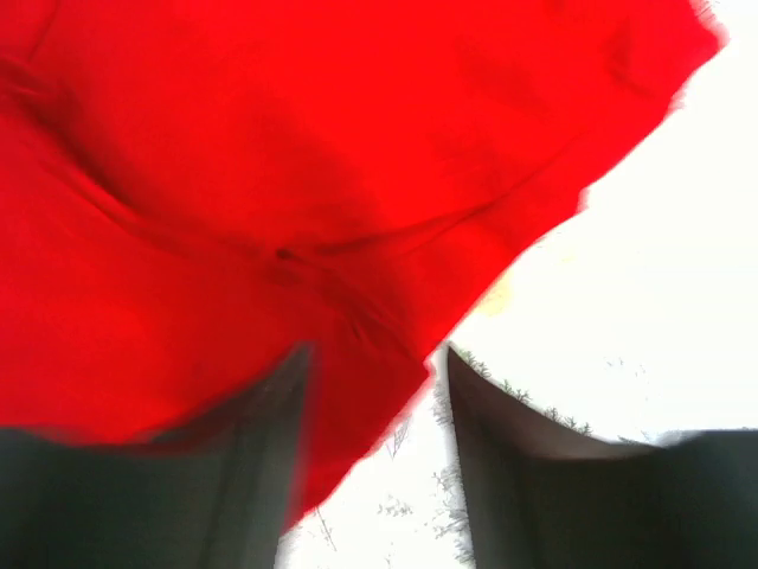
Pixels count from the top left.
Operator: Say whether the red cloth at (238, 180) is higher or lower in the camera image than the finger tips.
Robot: The red cloth at (238, 180) is higher in the camera image.
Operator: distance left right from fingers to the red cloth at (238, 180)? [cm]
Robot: Probably 5.2 cm to the left.
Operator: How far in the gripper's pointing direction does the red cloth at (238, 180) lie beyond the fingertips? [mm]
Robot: 61 mm.
